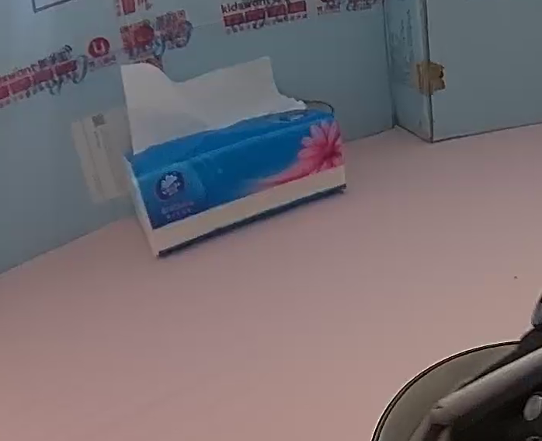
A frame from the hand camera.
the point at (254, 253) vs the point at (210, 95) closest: point at (254, 253)
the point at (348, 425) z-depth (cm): 23.8
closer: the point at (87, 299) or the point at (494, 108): point at (87, 299)
